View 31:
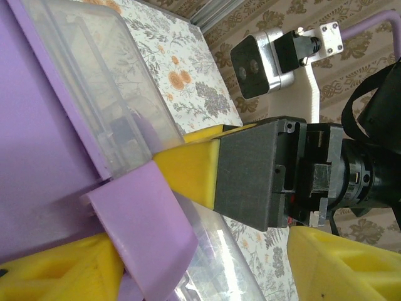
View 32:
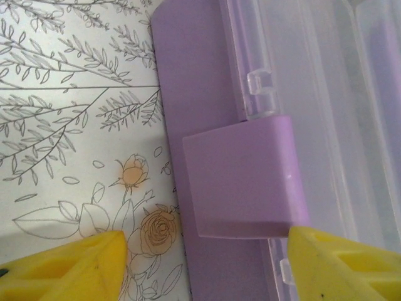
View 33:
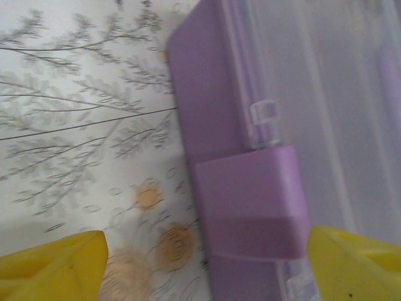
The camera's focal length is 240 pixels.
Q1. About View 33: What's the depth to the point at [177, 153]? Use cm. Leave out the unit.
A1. 17.1

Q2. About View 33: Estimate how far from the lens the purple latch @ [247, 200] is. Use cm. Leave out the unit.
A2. 11.2

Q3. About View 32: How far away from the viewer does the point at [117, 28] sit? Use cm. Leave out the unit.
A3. 14.9

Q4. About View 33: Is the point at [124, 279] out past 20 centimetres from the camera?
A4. No

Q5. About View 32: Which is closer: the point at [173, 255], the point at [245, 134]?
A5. point at [245, 134]

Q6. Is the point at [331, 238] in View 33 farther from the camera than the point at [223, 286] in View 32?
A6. No

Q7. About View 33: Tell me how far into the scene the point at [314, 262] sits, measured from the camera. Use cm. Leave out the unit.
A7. 8.9

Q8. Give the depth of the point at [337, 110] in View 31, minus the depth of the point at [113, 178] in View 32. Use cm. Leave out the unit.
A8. 43.8

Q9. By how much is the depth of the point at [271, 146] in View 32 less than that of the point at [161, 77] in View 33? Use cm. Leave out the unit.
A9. 7.9

